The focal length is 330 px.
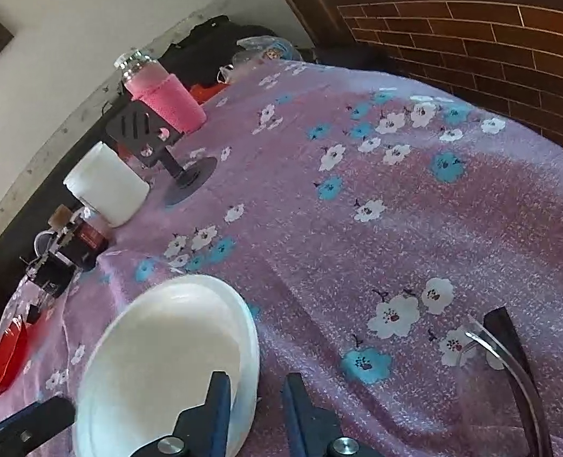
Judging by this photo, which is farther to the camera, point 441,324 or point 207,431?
point 441,324

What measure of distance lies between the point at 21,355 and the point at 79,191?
0.269 meters

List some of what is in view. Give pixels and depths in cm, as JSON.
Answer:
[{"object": "bowl", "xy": [160, 354], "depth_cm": 17.8}]

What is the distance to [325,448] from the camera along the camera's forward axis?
6.9 centimetres

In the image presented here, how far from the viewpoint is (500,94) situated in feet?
2.160

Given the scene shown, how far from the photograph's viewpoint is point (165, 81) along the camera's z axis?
1.576 feet

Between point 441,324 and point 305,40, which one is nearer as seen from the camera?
point 441,324

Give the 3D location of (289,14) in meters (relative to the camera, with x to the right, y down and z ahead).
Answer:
(0.071, -1.180, 1.531)

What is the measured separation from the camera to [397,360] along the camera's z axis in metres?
0.137

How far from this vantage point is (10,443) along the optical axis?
0.285ft

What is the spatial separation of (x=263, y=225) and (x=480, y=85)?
80.6 cm

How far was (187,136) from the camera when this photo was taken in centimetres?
53.1

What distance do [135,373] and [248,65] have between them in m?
1.115

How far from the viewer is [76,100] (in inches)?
53.72

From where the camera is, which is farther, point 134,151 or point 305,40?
point 305,40

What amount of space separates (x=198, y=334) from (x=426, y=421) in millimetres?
125

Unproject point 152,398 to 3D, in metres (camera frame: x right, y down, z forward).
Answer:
(-0.075, 0.097, 0.164)

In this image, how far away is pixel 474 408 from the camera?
0.102 meters
